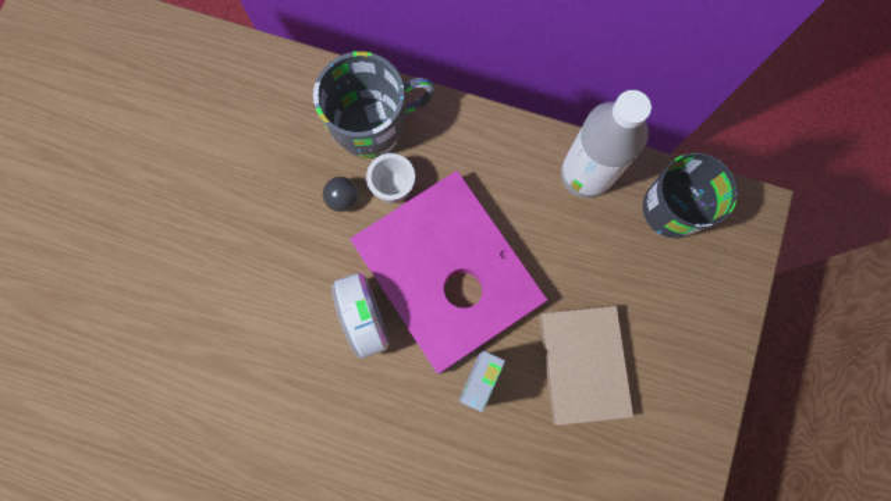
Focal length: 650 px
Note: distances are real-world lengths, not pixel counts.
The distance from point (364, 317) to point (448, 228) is 14.1cm.
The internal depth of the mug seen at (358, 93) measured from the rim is 8.6cm.
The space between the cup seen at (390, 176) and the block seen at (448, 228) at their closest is 0.7cm.
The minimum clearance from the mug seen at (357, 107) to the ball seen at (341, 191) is 2.9cm.
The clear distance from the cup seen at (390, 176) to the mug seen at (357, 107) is 0.7cm.
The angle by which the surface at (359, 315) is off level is 7 deg.
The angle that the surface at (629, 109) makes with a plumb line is 90 deg.
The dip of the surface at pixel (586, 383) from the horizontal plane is 0 deg.
